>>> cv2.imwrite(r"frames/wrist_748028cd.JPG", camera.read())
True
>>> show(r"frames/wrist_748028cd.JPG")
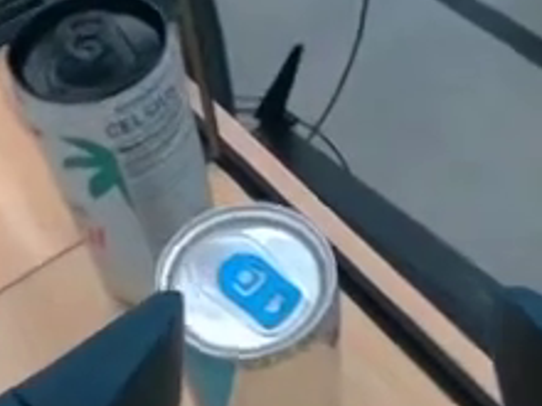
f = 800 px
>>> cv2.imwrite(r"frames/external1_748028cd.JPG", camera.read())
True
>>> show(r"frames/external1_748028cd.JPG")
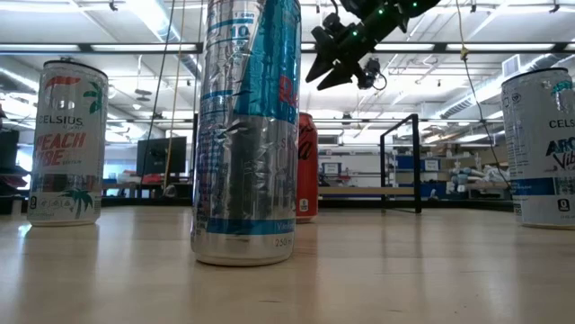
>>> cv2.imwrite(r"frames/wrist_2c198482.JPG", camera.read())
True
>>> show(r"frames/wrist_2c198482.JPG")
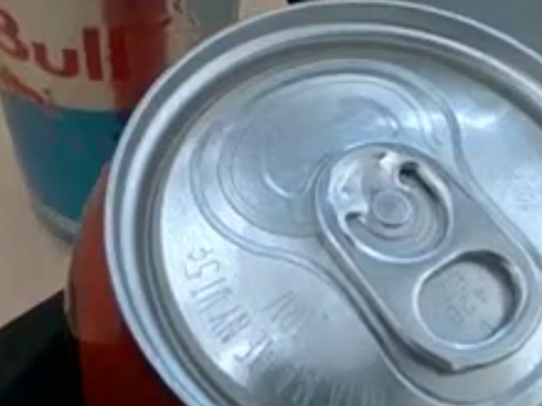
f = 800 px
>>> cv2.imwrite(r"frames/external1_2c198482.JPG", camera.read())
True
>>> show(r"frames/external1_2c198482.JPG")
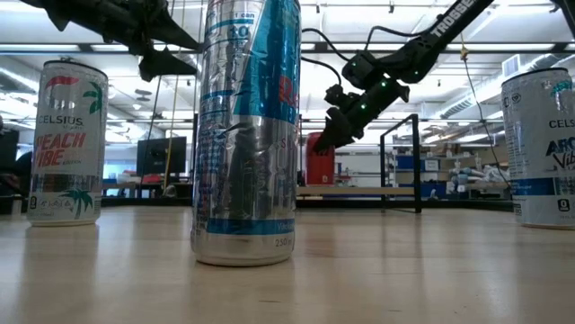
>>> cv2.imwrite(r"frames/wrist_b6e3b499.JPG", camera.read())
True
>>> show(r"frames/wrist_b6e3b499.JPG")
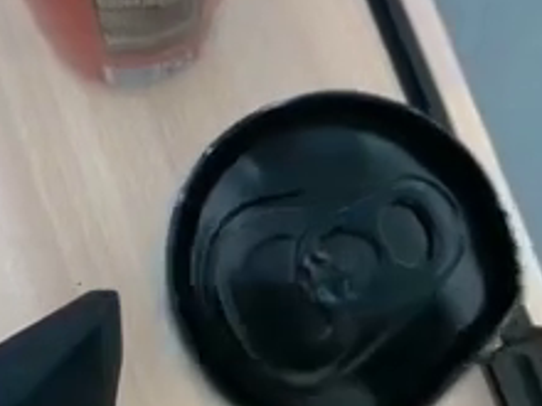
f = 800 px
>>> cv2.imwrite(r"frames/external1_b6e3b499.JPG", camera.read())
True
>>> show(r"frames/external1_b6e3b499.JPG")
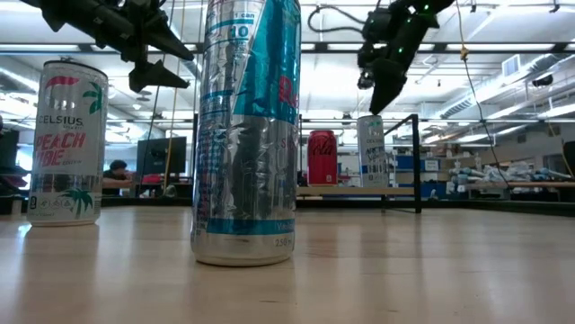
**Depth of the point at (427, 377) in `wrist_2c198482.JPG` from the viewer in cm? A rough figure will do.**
7

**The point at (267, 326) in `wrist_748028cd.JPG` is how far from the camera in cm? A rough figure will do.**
22

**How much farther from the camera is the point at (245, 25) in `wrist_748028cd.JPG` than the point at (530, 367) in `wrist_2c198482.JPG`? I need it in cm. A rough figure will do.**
182

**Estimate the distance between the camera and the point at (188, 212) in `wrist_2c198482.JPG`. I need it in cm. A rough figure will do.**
8

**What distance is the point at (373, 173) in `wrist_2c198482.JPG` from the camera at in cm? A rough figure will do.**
8

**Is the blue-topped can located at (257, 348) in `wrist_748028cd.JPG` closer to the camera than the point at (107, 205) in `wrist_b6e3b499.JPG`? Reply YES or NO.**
YES

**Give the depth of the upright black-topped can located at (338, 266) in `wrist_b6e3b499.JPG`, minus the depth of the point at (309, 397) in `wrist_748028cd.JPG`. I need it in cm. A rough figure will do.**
-13

